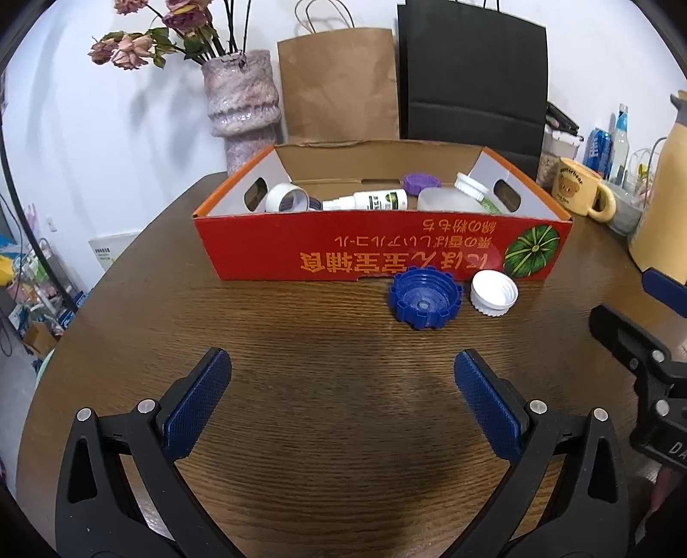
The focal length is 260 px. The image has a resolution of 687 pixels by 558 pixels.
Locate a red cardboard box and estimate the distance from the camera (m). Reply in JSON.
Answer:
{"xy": [378, 249], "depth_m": 0.193}

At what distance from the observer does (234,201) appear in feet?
0.80

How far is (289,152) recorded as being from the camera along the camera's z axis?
1.171 ft

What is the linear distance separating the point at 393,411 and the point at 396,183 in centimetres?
32.3

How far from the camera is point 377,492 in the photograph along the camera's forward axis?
10.0 cm

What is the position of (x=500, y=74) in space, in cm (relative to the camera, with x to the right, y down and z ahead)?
(24.7, -30.6, 26.8)

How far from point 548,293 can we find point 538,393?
10.9cm

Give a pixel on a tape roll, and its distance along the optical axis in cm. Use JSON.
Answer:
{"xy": [287, 198], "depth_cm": 28.1}

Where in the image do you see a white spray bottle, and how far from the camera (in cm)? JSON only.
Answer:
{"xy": [369, 200], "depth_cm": 28.2}

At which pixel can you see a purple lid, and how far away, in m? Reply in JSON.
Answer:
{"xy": [422, 181], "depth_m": 0.329}

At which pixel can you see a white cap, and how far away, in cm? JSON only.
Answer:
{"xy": [472, 186], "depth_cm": 24.5}

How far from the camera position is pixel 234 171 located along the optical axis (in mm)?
425

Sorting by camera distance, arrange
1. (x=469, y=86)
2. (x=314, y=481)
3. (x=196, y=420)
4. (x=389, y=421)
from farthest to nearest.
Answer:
(x=469, y=86) > (x=389, y=421) > (x=314, y=481) > (x=196, y=420)

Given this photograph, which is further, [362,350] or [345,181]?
[345,181]

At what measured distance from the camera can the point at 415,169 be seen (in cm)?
36.2

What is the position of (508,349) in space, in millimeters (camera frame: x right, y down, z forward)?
(120, 56, 157)

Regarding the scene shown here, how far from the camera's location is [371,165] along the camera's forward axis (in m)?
0.36

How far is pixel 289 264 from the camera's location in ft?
0.69

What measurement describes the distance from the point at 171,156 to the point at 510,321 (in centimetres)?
71.8

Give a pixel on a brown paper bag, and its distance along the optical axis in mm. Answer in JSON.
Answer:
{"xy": [339, 82], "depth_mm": 352}

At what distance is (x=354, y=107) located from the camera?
1.227 feet

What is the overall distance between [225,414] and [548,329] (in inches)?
9.69

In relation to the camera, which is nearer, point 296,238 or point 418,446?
point 418,446
